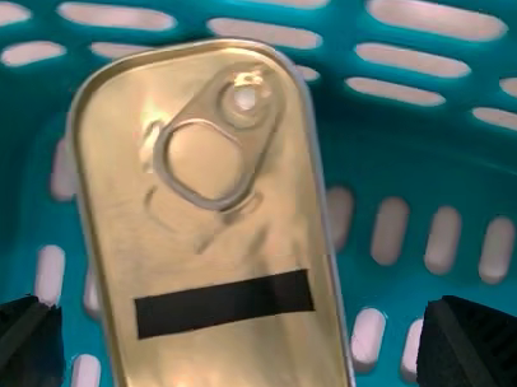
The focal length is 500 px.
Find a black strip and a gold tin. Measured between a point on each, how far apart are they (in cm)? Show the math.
Black strip: at (273, 294), depth ≈ 11.0 cm
Gold tin: at (194, 144), depth ≈ 11.2 cm
Gap across the image ≈ 3.8 cm
Depth gap = 11.2 − 11.0 = 0.2 cm
Straight-line distance = √(gap across the image² + depth gap²) = √(3.8² + 0.2²) = 3.8 cm
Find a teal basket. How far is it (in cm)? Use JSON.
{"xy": [499, 106], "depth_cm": 12.2}
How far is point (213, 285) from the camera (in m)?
0.11
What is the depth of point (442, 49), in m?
0.10
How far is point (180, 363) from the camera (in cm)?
11.2
